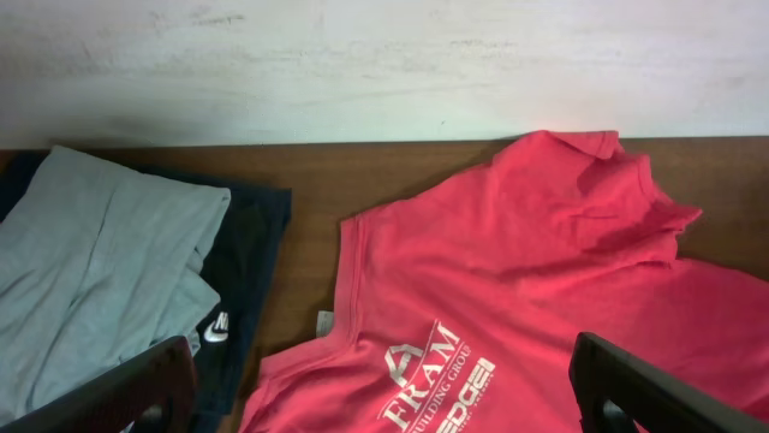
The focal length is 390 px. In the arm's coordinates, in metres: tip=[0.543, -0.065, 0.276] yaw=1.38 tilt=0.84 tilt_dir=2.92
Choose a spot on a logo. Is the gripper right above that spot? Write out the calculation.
Logo: at (214, 336)
Spot straight below the gripper: (373, 367)
Gap right in the image ≈ -0.132 m
Gap up in the image ≈ 0.022 m
Image right, in the arm's axes = (cos(yaw), sin(yaw)) = (cos(1.38), sin(1.38)) = (0.190, 0.982)
Image up, in the arm's axes = (-sin(yaw), cos(yaw)) = (-0.982, 0.190)
Move = gap right × image right + gap up × image up = -0.132 × (0.190, 0.982) + 0.022 × (-0.982, 0.190) = (-0.047, -0.125) m
New position = tip + move = (0.543, -0.065) + (-0.047, -0.125) = (0.496, -0.190) m
Distance to move = √((-0.047)² + (-0.125)²) = 0.134 m
Lined up (within 0.02 m)? 0.134 ≥ 0.02, so no
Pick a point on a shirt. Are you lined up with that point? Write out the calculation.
Shirt: at (522, 257)
Spot straight below the gripper: (373, 367)
Gap right in the image ≈ 0.149 m
Gap up in the image ≈ 0.104 m
Image right, in the arm's axes = (cos(yaw), sin(yaw)) = (cos(1.38), sin(1.38)) = (0.190, 0.982)
Image up, in the arm's axes = (-sin(yaw), cos(yaw)) = (-0.982, 0.190)
Move = gap right × image right + gap up × image up = 0.149 × (0.190, 0.982) + 0.104 × (-0.982, 0.190) = (-0.074, 0.166) m
New position = tip + move = (0.543, -0.065) + (-0.074, 0.166) = (0.469, 0.101) m
Distance to move = √((-0.074)² + 0.166²) = 0.182 m
Lined up (within 0.02 m)? 0.182 ≥ 0.02, so no
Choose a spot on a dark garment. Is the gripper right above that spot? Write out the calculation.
Dark garment: at (238, 265)
Spot straight below the gripper: (373, 367)
Gap right in the image ≈ -0.120 m
Gap up in the image ≈ 0.083 m
Image right, in the arm's axes = (cos(yaw), sin(yaw)) = (cos(1.38), sin(1.38)) = (0.190, 0.982)
Image up, in the arm's axes = (-sin(yaw), cos(yaw)) = (-0.982, 0.190)
Move = gap right × image right + gap up × image up = -0.120 × (0.190, 0.982) + 0.083 × (-0.982, 0.190) = (-0.104, -0.102) m
New position = tip + move = (0.543, -0.065) + (-0.104, -0.102) = (0.439, -0.167) m
Distance to move = √((-0.104)² + (-0.102)²) = 0.146 m
Lined up (within 0.02 m)? 0.146 ≥ 0.02, so no
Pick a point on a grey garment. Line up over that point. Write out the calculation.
Grey garment: at (108, 230)
Spot straight below the gripper: (373, 367)
Gap right in the image ≈ -0.209 m
Gap up in the image ≈ 0.097 m
Image right, in the arm's axes = (cos(yaw), sin(yaw)) = (cos(1.38), sin(1.38)) = (0.190, 0.982)
Image up, in the arm's axes = (-sin(yaw), cos(yaw)) = (-0.982, 0.190)
Move = gap right × image right + gap up × image up = -0.209 × (0.190, 0.982) + 0.097 × (-0.982, 0.190) = (-0.135, -0.187) m
New position = tip + move = (0.543, -0.065) + (-0.135, -0.187) = (0.408, -0.252) m
Distance to move = √((-0.135)² + (-0.187)²) = 0.231 m
Lined up to begin with (within 0.02 m)? 0.231 ≥ 0.02, so no
